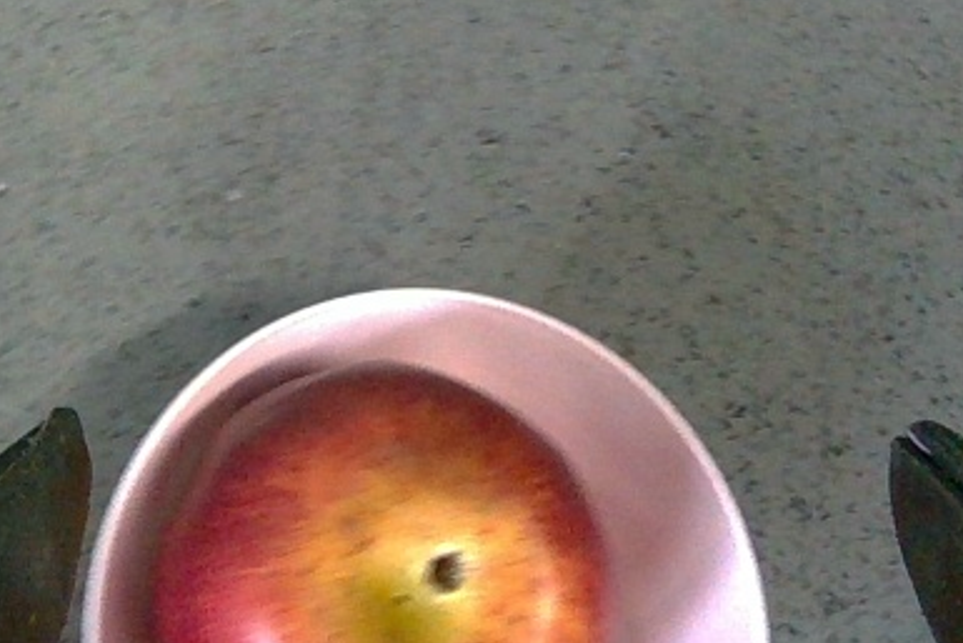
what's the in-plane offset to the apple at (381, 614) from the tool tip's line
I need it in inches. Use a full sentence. The sideways and vertical offset from the gripper's axis to the apple at (381, 614) is 0.4 in left and 1.8 in down.
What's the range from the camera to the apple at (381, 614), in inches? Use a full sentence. The camera's distance to the apple at (381, 614) comes out to 5.5 in.
